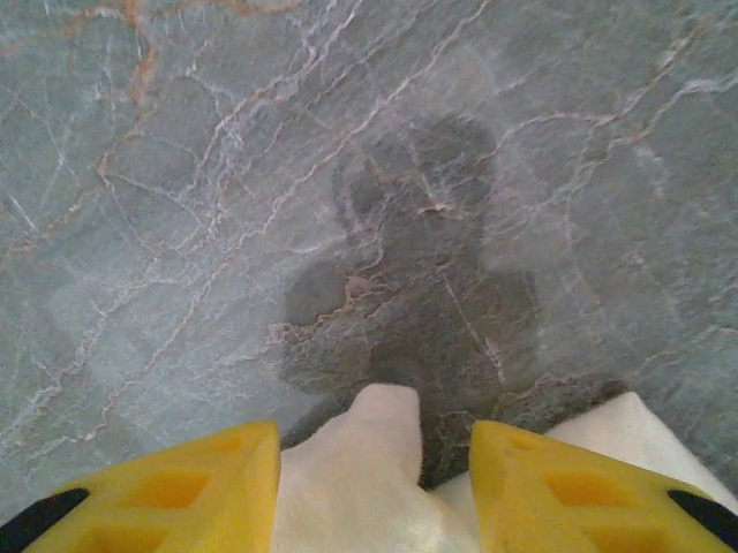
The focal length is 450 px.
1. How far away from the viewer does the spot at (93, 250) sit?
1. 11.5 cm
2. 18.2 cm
1
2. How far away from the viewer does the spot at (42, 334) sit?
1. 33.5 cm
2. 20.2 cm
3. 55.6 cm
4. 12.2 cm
4
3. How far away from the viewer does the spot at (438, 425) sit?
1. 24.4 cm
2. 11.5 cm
2
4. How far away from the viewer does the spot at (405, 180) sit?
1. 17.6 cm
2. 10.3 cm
2
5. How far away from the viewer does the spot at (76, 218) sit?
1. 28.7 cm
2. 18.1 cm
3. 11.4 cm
3
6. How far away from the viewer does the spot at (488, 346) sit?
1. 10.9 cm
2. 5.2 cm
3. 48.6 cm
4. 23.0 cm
1
